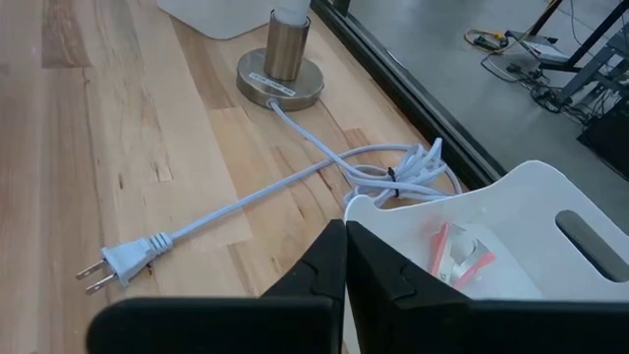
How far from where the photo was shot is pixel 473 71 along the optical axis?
2551 mm

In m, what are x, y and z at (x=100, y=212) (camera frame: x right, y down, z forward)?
(-0.153, 0.024, 0.227)

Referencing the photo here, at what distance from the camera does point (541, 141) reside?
2.115 meters

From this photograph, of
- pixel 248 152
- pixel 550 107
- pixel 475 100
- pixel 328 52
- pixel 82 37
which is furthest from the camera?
pixel 550 107

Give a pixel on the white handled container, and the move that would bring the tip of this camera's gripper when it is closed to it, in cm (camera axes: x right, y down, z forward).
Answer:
(531, 246), offset (17.1, 3.8, 15.8)

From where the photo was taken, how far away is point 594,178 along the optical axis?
197.2 centimetres

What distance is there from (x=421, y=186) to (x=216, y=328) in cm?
25.0

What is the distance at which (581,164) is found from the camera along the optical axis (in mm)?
2039

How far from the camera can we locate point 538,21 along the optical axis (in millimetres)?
2871

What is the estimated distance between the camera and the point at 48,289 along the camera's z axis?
0.190 metres

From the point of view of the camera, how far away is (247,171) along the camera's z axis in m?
0.281

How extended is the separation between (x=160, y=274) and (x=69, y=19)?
1.108 ft

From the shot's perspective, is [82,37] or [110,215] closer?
[110,215]

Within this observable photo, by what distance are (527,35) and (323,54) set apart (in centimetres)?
331.3

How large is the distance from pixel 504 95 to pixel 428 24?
1.051 metres

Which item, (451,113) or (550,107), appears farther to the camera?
(550,107)

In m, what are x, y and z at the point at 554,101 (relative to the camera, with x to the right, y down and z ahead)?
(1.878, -0.604, 2.482)

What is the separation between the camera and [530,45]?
9.122ft
